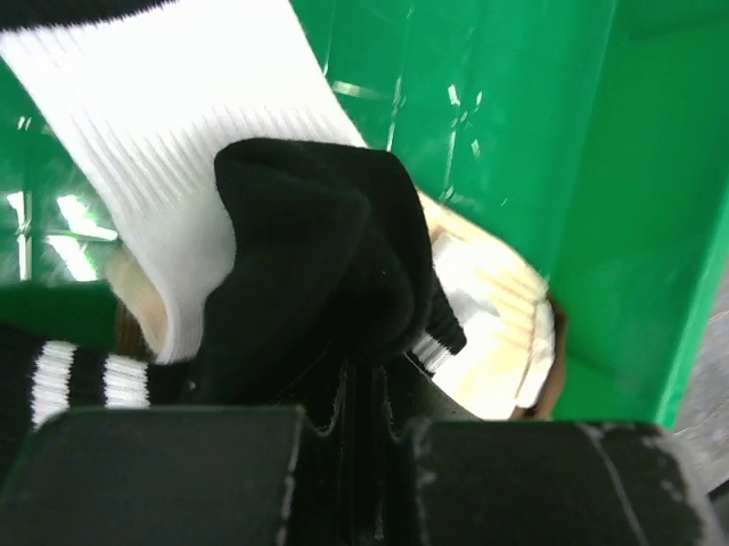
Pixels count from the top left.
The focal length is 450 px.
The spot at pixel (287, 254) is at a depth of 94 mm.
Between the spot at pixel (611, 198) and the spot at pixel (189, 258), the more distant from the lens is the spot at pixel (611, 198).
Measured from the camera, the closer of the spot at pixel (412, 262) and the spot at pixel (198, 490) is the spot at pixel (198, 490).
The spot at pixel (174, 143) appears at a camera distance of 113 mm.
